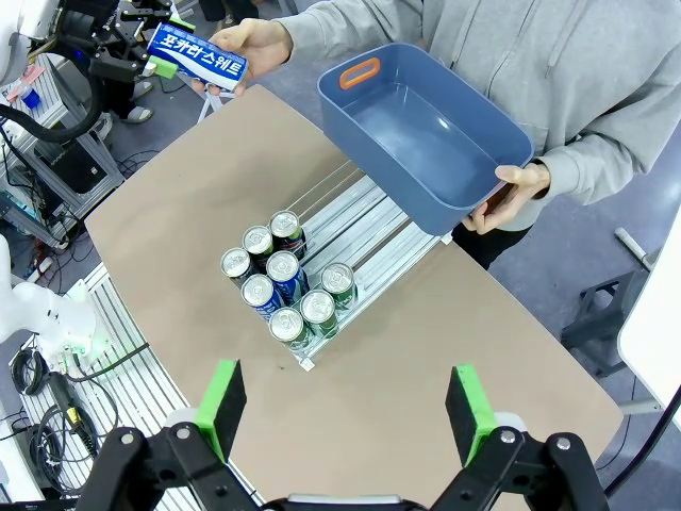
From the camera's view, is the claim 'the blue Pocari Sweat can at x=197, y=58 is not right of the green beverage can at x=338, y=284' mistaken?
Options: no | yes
no

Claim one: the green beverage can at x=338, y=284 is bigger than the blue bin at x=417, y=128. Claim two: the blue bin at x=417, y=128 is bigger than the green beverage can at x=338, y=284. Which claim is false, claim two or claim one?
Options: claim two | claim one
claim one

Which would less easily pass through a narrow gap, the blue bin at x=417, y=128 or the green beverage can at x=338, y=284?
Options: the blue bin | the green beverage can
the blue bin

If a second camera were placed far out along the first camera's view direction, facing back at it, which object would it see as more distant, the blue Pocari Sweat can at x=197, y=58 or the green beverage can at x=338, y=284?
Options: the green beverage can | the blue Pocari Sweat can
the blue Pocari Sweat can

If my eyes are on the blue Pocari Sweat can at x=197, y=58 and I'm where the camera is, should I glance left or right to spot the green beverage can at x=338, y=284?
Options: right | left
right

